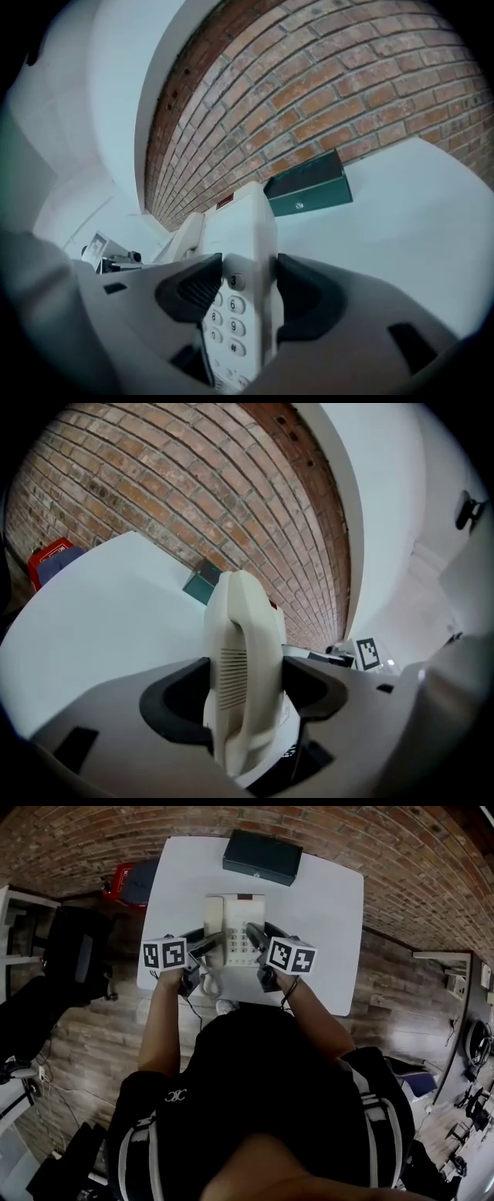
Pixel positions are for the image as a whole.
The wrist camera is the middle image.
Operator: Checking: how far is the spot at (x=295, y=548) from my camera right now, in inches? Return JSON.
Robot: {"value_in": 19.1}
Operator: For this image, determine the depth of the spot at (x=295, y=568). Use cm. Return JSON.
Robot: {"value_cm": 55.8}
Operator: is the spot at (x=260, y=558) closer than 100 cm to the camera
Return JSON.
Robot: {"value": true}
